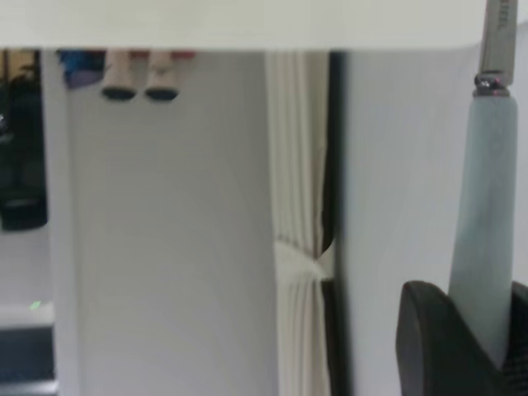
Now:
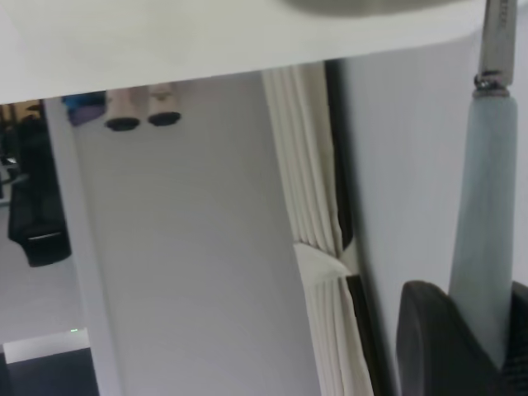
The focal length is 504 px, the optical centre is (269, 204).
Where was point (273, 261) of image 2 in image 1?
[250, 254]
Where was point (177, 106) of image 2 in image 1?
[176, 82]
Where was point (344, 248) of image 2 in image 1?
[323, 251]
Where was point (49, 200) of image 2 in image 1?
[32, 164]
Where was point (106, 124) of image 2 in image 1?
[102, 91]
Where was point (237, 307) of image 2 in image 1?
[207, 296]
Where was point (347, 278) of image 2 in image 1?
[322, 281]
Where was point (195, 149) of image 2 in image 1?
[188, 131]
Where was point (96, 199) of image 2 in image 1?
[80, 166]
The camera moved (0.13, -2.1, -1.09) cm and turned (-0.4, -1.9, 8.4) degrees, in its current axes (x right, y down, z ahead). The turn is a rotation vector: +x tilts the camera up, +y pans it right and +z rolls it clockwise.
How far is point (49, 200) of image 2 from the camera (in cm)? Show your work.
Same point in image 1: (32, 164)
Lens distortion: small
With the camera's turn undone = (32, 164) rotated by (0.4, 1.9, -8.4) degrees = (48, 194)
Disparity in y = 194 − 200 = -6 px, too small to triangulate
Depth by eye ≈ 205.9 cm
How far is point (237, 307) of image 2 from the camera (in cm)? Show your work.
Same point in image 1: (207, 296)
Lens distortion: small
With the camera's turn undone = (207, 296) rotated by (0.4, 1.9, -8.4) degrees = (238, 299)
Disparity in y = 299 − 307 = -8 px, too small to triangulate
Depth by eye ≈ 115.3 cm
